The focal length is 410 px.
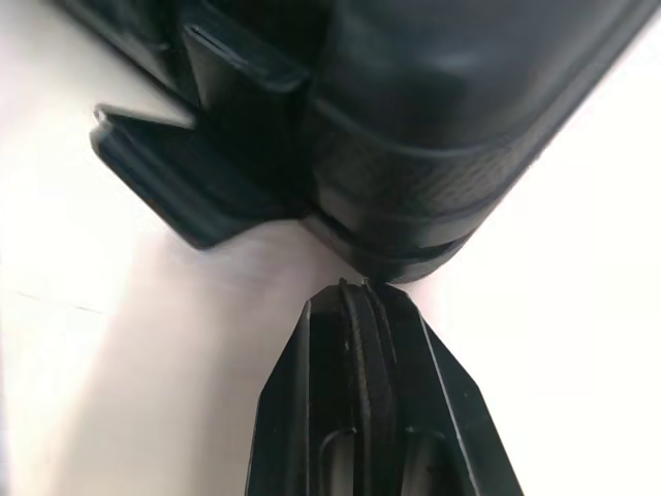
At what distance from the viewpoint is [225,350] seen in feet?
0.333

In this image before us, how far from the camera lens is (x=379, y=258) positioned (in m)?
0.078

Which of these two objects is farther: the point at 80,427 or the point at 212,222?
the point at 80,427

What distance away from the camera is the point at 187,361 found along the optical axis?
4.02 inches

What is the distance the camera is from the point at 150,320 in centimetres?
10.6

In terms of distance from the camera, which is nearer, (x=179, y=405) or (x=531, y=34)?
(x=531, y=34)

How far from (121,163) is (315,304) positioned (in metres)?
0.042

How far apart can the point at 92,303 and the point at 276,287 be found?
2.03 inches

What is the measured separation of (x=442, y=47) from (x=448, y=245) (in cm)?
3.5

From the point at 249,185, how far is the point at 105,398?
0.228 ft

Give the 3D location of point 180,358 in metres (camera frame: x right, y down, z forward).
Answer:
(-0.039, 0.028, 0.103)

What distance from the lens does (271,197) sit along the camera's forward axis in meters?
0.079

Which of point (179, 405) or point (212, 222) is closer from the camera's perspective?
point (212, 222)

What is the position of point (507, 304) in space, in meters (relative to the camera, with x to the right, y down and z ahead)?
(0.044, 0.014, 0.102)

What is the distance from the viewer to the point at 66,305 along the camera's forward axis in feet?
0.360

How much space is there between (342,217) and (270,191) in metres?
0.016

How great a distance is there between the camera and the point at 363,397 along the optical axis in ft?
0.198

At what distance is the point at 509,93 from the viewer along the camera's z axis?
0.067 metres

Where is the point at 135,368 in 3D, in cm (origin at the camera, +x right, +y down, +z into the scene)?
(-5.0, 3.1, 10.3)

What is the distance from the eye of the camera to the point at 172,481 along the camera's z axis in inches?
3.69
